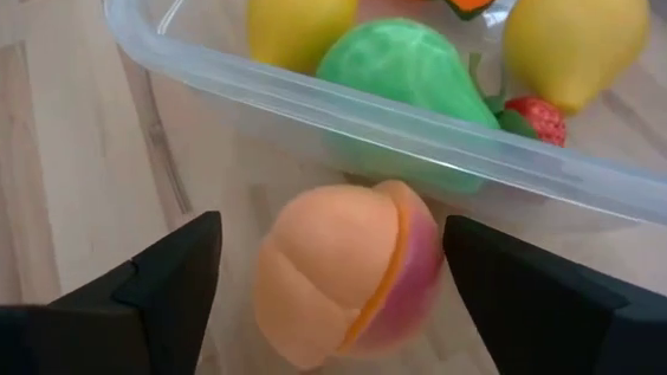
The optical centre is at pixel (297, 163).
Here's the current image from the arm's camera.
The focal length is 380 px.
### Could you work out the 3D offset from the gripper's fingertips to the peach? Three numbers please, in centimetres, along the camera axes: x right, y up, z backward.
(0.3, -0.3, 2.1)

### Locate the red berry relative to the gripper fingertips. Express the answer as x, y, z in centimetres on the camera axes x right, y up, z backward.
(7.2, 3.5, -1.7)

